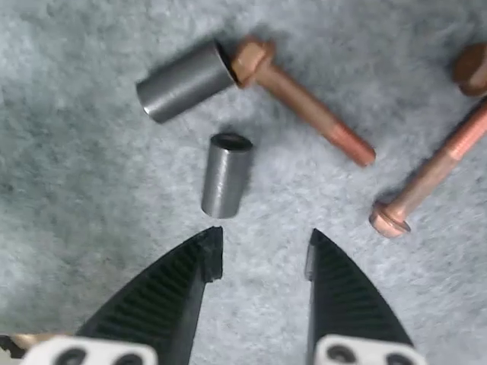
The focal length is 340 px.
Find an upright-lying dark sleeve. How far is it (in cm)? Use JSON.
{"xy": [225, 173], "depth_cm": 14.2}
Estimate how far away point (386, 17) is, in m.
0.129
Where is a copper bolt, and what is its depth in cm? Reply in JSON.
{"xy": [300, 99], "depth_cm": 13.3}
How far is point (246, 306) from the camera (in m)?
0.208
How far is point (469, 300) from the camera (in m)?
0.212
